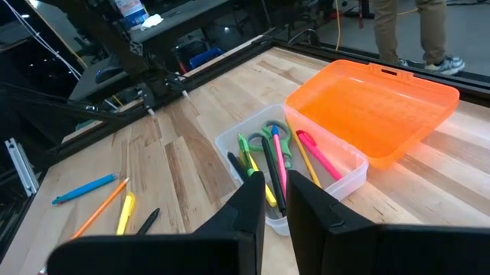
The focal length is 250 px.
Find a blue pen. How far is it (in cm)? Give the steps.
Position in the image: (99, 182)
Edge pixels: (52, 203), (116, 175)
Apparent size = √((116 - 52)² + (203 - 175)²) = 70 px
Physical size ≈ 14.0 cm
Depth = focal length · physical size / apparent size = 250 · 14.0 / 70 = 50.0 cm
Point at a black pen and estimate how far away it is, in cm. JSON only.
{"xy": [154, 215], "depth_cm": 36.5}
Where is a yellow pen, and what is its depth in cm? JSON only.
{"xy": [128, 206], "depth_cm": 39.8}
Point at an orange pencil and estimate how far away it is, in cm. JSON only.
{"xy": [121, 186], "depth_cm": 46.0}
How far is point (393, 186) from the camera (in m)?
0.273
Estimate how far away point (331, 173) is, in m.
0.306
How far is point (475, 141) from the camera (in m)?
0.279
